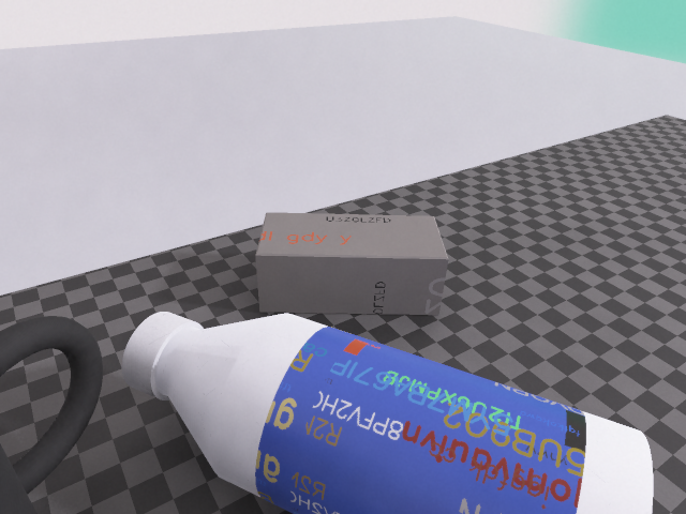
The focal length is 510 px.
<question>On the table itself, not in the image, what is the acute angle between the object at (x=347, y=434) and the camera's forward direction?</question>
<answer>66 deg.</answer>
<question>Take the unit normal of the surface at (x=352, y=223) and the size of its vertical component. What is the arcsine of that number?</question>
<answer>90 deg.</answer>
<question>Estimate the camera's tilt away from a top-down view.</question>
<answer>57 deg.</answer>
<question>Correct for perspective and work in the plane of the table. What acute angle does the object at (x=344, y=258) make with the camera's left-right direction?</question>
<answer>1 deg.</answer>
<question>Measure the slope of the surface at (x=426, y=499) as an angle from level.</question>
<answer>55 deg.</answer>
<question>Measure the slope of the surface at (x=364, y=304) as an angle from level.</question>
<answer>90 deg.</answer>
